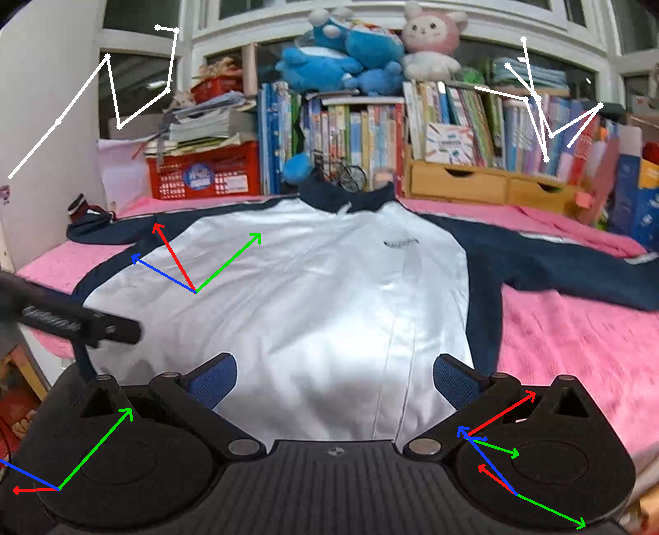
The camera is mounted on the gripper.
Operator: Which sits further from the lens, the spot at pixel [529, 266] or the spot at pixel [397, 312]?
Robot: the spot at pixel [529, 266]
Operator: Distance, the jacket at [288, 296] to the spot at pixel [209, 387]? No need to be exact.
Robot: About 157 mm, straight-line.
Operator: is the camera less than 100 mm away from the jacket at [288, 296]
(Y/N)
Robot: N
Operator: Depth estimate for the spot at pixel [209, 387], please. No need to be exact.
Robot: Depth: 100 mm.
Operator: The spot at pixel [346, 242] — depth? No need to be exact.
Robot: It's 369 mm away.
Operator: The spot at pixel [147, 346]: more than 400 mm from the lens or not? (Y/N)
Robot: N
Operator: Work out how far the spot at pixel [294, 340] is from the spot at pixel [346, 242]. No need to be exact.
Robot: Best guess: 187 mm.
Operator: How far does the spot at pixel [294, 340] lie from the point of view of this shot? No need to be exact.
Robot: About 208 mm.
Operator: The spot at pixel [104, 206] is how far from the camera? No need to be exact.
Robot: Around 615 mm.
